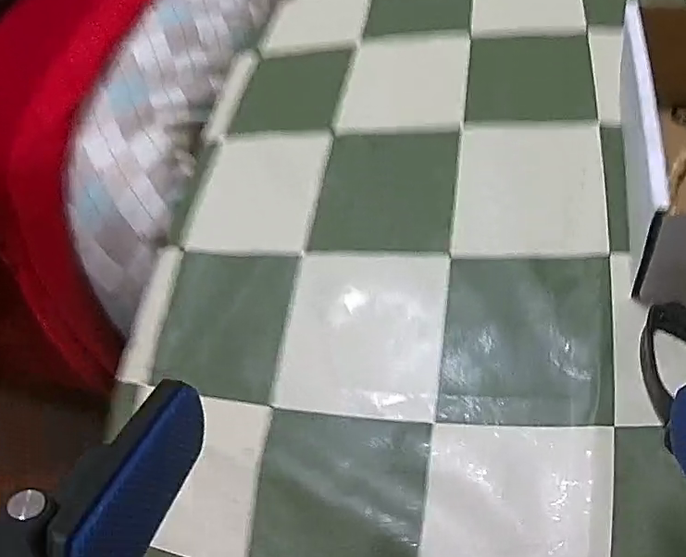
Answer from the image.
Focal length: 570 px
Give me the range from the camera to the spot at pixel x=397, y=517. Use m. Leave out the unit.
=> 0.223
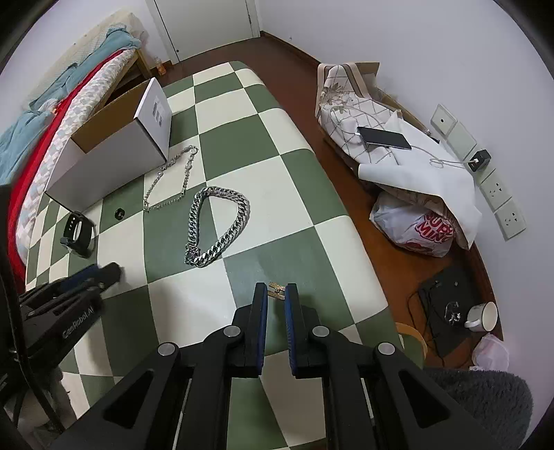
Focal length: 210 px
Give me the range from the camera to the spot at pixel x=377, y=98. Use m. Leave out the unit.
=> 0.604
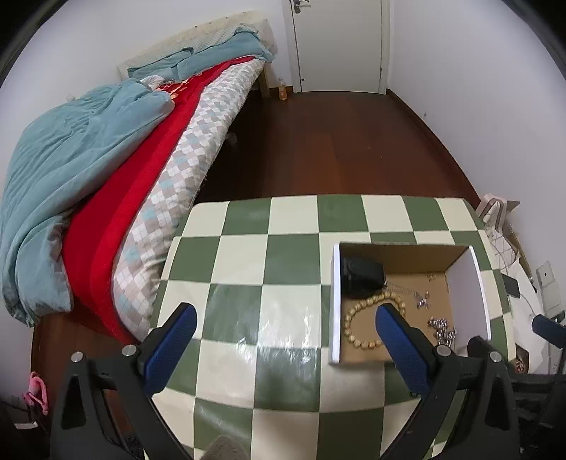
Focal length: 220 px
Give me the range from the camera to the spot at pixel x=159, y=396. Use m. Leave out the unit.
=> 0.202
